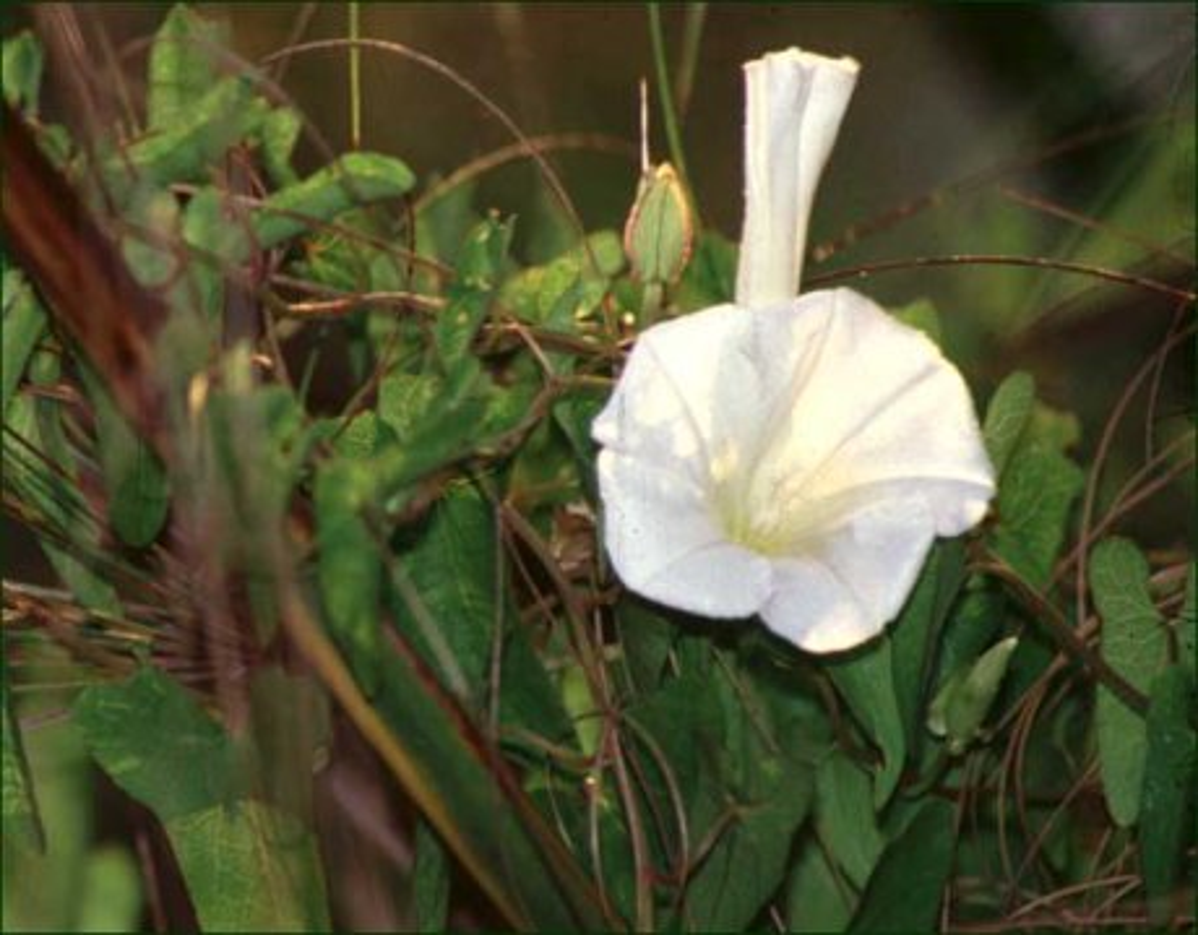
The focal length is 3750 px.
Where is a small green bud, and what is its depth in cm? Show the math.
Position in the image: (970, 696)
Edges: (944, 735), (1011, 636)
Size in the image = sqrt((1011 - 944)^2 + (735 - 636)^2) = 120 px
Physical size: about 1.7 cm
Depth = focal length * physical size / size in the image = 3750 * 1.7 / 120 = 53.1 cm
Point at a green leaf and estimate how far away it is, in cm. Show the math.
Position in the image: (1126, 660)
Edges: (1123, 540), (1123, 826)
Size in the image = 826 - 540 = 286 px
Physical size: about 4.1 cm
Depth = focal length * physical size / size in the image = 3750 * 4.1 / 286 = 53.8 cm
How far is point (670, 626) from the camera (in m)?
0.522
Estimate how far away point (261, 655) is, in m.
0.494
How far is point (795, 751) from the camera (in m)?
0.529
